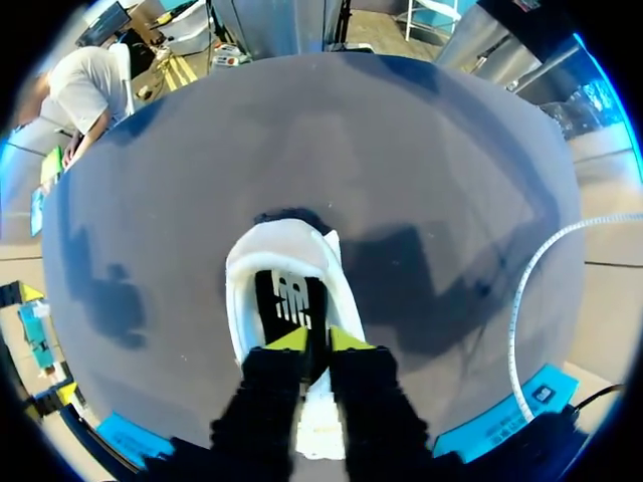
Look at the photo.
[request] what depth is point column 460, row 103 at
Answer in centimeters. Number only.
[reply] 21.6
[request] What is the Euclidean distance between point column 450, row 149 and point column 471, row 211 in centimeters? Number only.
[reply] 8.4
[request] how far away is point column 471, row 211 from the camera in this shot
Answer in centimeters. Number only.
[reply] 21.6
[request] Give me the range from the camera to point column 430, row 195. Answer in centimeters. Number only.
[reply] 21.5
[request] what depth is point column 287, row 72 at
Answer in centimeters. Number only.
[reply] 21.1
[request] What's the distance from my viewpoint to point column 268, row 109 in centimeters? Number only.
[reply] 21.1
[request] Determine the distance from point column 405, row 373 to point column 268, row 109. Answer in centimeters. Number only.
[reply] 36.2
